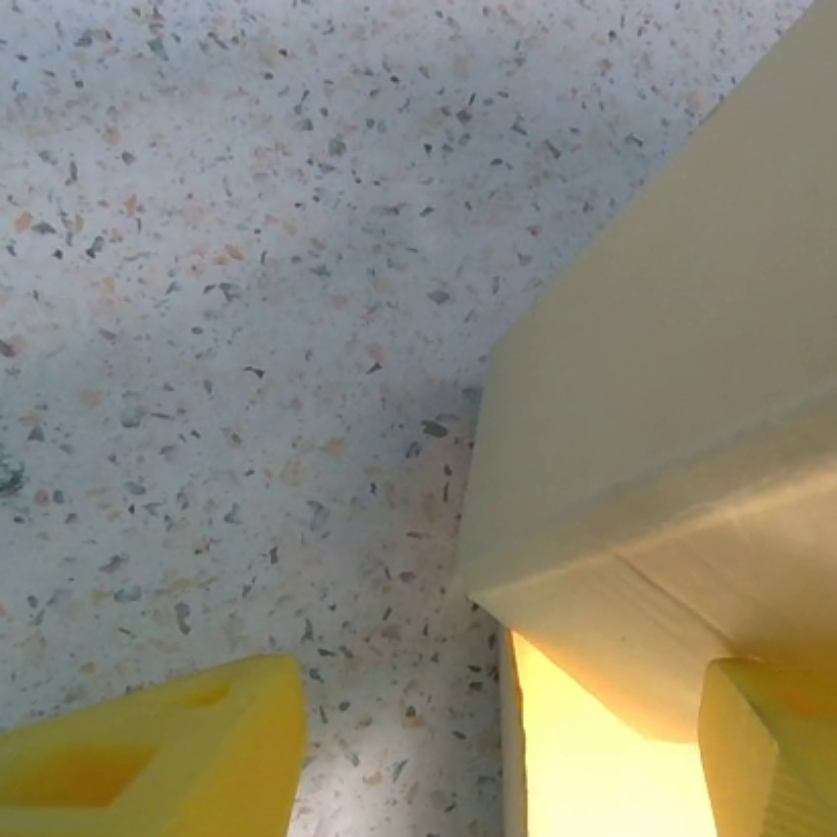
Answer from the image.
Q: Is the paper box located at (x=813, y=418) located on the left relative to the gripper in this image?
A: no
